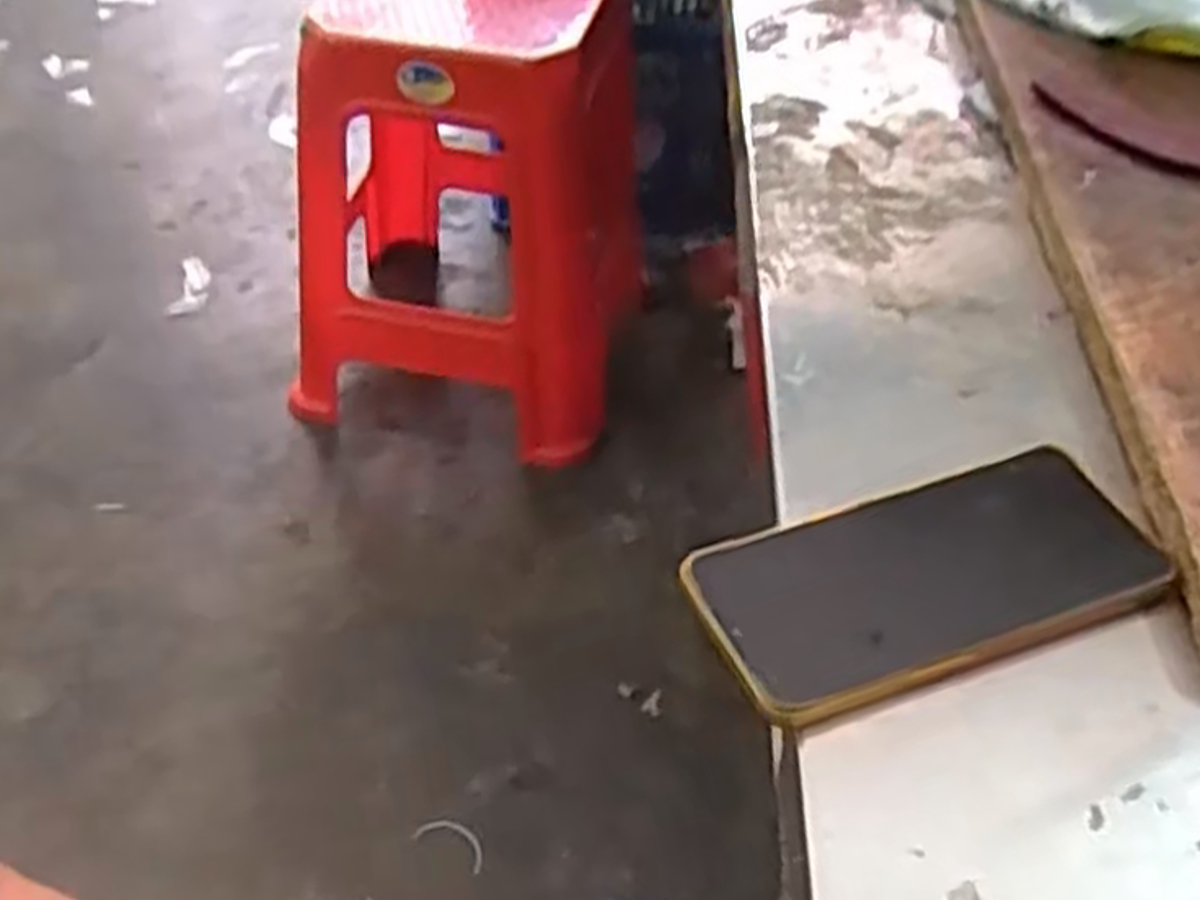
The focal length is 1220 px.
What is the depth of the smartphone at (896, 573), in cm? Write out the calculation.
Edges: (721, 657), (1142, 529)
Physical size across the view ≈ 15.7 cm
Apparent size = √((1142 − 721)² + (657 − 529)²) = 440 px
Distance from the camera = focal length × physical size / apparent size = 1220 × 15.7 / 440 = 43.5 cm
